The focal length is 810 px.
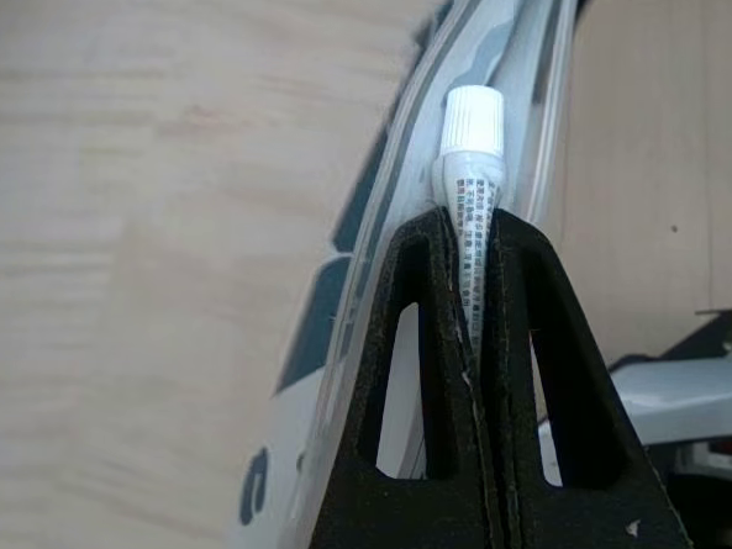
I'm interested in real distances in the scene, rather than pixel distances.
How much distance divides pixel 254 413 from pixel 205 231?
0.219 ft

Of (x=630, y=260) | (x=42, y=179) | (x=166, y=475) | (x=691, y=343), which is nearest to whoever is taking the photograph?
(x=166, y=475)

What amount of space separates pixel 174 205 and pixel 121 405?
0.233ft

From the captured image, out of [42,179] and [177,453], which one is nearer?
[177,453]

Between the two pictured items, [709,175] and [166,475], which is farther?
[709,175]

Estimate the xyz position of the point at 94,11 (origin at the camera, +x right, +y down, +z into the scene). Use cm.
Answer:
(-10.7, -10.4, 31.7)

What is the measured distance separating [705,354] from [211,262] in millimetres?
644

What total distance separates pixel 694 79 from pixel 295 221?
1.055 metres

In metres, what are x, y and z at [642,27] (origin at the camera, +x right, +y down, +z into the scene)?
(0.419, -0.376, 1.191)

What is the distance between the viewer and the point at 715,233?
3.504 ft

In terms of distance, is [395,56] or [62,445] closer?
[62,445]

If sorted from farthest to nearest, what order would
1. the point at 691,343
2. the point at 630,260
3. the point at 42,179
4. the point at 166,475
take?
the point at 630,260
the point at 691,343
the point at 42,179
the point at 166,475

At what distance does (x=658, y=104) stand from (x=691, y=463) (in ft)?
1.820

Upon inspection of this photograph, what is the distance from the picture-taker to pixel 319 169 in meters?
0.284

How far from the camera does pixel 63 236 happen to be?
10.96 inches

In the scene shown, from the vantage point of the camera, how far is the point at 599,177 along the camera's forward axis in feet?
3.605

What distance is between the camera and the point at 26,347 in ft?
0.863

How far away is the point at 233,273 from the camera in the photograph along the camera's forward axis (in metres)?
0.269

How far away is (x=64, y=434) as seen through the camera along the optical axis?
25.1 cm

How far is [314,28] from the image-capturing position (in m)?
0.307

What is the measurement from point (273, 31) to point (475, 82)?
0.595 feet

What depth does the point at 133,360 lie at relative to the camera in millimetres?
259

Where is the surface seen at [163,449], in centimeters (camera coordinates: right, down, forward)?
(-6.2, 5.3, 24.7)
